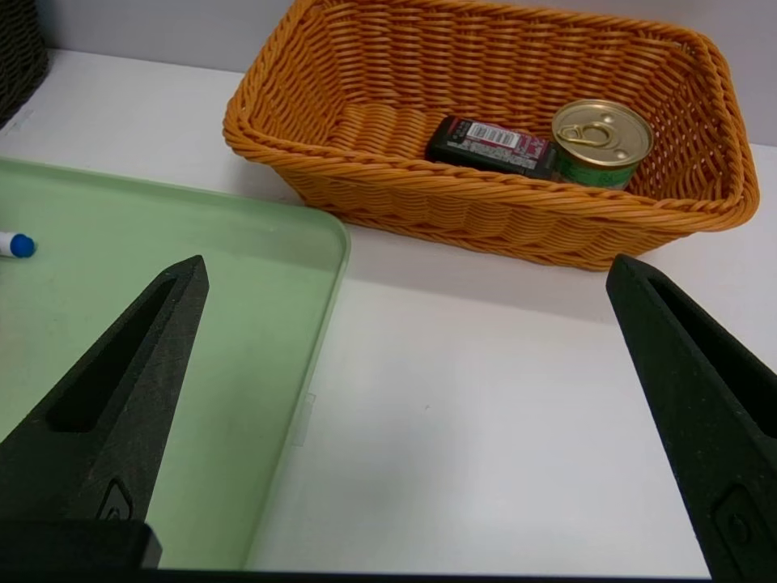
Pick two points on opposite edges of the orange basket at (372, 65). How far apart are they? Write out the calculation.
True span ≈ 29.3 cm
Opposite edges: (235, 95), (752, 162)
Span in the image = √((752 − 235)² + (162 − 95)²) = 521 px
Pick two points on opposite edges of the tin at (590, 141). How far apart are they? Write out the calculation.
True span ≈ 6.3 cm
Opposite edges: (553, 136), (650, 150)
Span in the image = √((650 − 553)² + (150 − 136)²) = 98 px
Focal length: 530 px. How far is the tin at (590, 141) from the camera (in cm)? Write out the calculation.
Depth = focal length × true span ÷ span in the image = 530 × 6.3 ÷ 98 = 34.1 cm
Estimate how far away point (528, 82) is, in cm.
40.0
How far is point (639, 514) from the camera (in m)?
0.260
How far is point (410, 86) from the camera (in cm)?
42.1
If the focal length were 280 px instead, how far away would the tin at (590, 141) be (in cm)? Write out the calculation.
Depth = focal length × true span ÷ span in the image = 280 × 6.3 ÷ 98 = 18.0 cm
